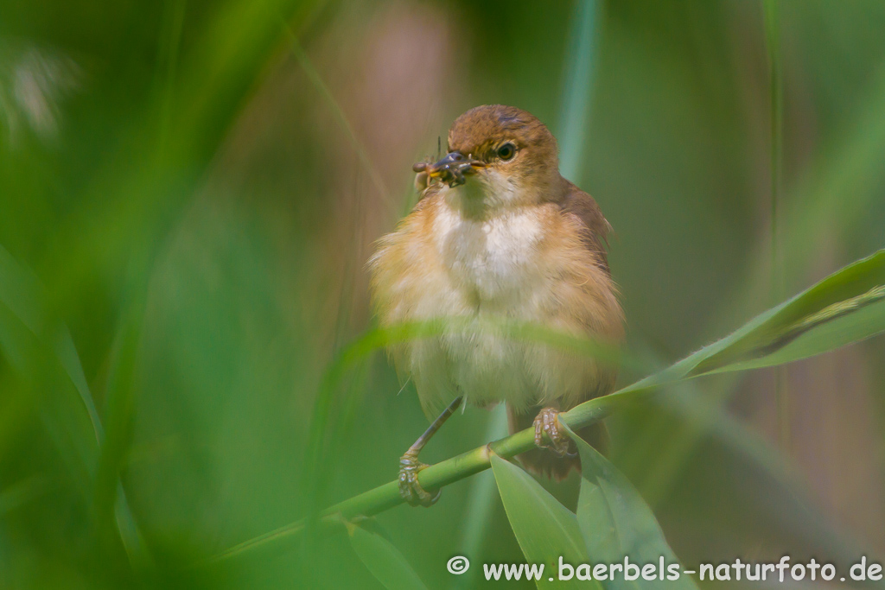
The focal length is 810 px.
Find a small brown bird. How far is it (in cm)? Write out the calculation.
Pixel: (493, 282)
Edges: (493, 104), (531, 469)
Size in the image = sqrt((531 - 493)^2 + (469 - 104)^2) = 367 px
True size ≈ 10.4 cm
Depth = focal length * true size / size in the image = 810 * 10.4 / 367 = 23.0 cm
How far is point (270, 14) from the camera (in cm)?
13.2
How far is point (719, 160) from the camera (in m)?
0.322
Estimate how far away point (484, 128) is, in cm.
22.7
